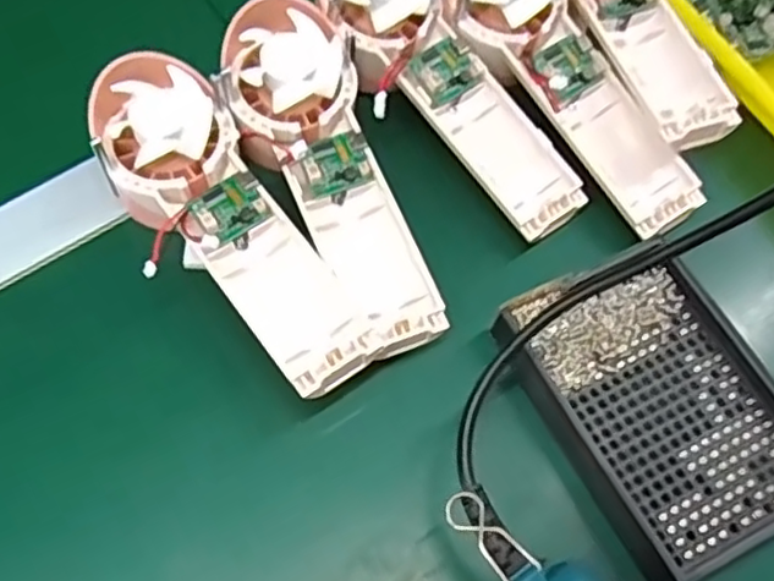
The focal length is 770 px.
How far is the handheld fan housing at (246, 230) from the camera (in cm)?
34.6
